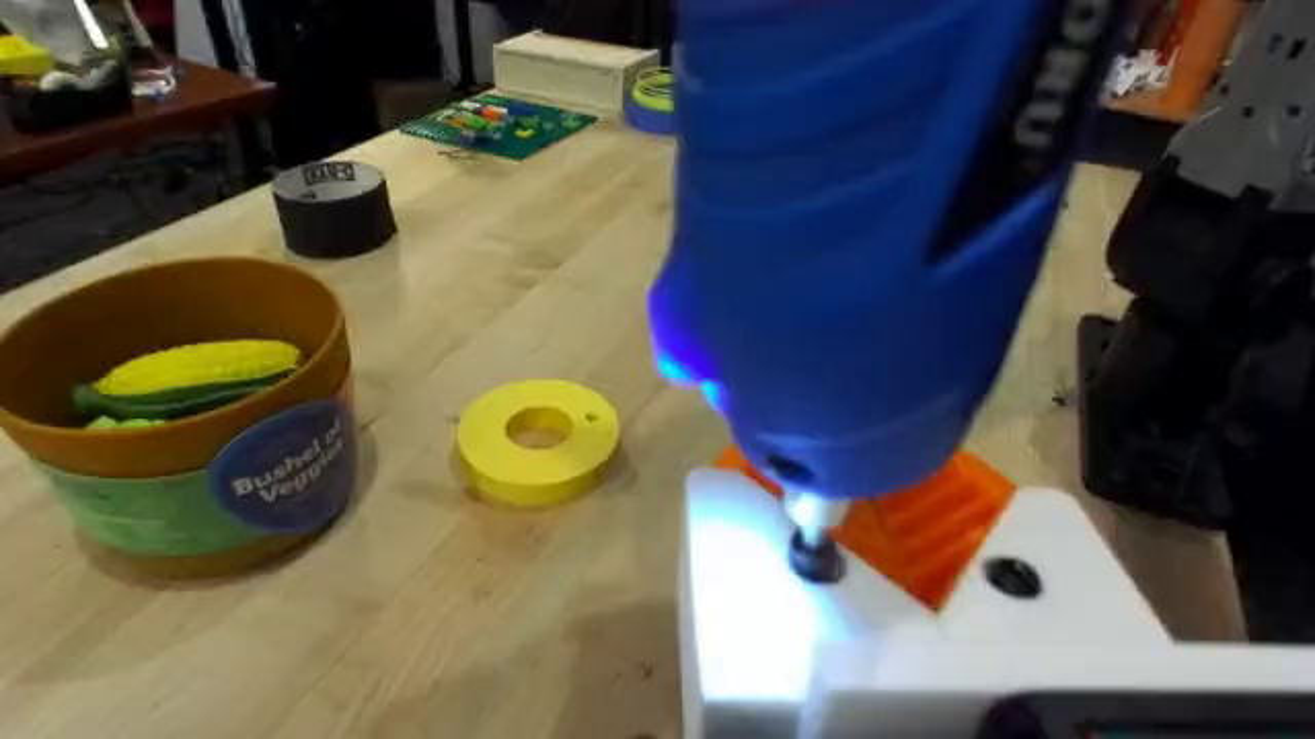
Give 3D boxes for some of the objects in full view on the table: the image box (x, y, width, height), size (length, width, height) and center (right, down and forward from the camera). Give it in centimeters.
yellow ring: [456, 380, 165, 127], [8.4, 8.4, 1.6], [-6.6, 4.1, 41.2] cm

